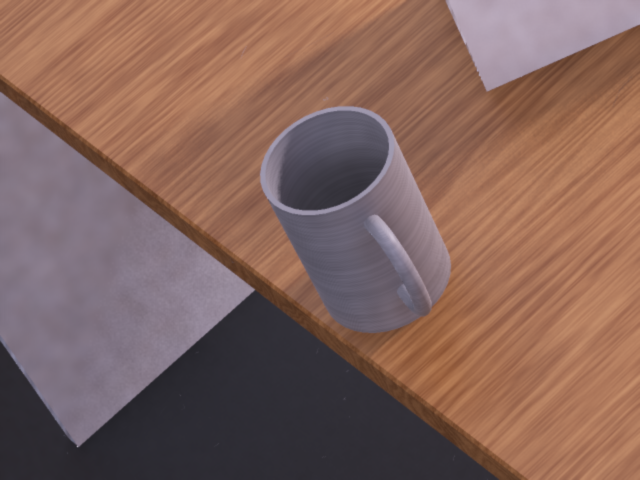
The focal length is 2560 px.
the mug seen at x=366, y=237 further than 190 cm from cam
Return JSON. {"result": false}
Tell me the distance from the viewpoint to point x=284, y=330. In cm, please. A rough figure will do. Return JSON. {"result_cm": 273}
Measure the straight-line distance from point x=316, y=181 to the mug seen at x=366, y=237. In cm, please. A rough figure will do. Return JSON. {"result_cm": 8}
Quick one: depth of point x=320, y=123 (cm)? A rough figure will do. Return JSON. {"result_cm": 144}
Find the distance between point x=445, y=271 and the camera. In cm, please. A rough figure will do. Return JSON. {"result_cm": 146}
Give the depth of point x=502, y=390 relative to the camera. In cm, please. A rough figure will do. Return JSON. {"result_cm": 140}
